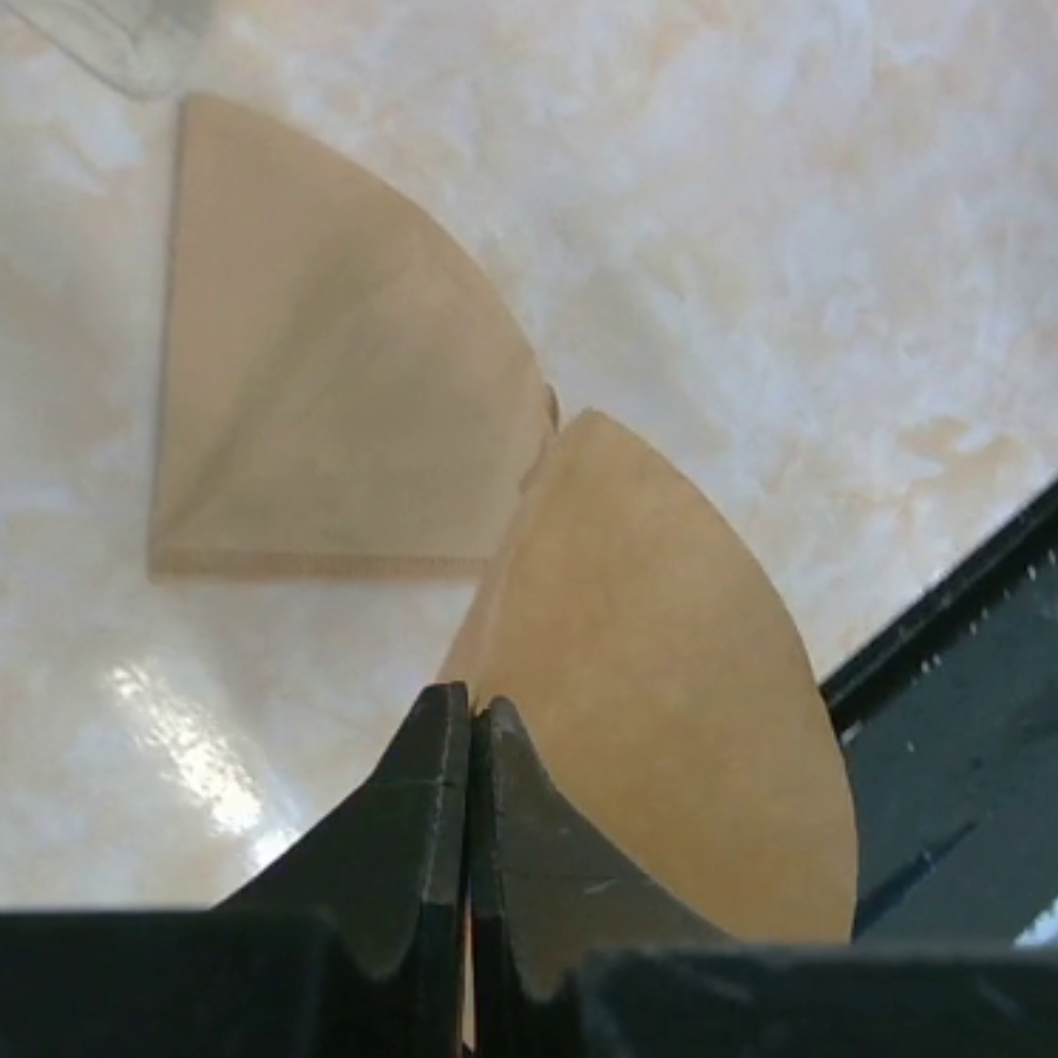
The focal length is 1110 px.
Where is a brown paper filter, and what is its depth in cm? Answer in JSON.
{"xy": [353, 390], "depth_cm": 28.6}
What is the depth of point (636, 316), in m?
0.32
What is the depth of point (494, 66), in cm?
29.3
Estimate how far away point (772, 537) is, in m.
0.35
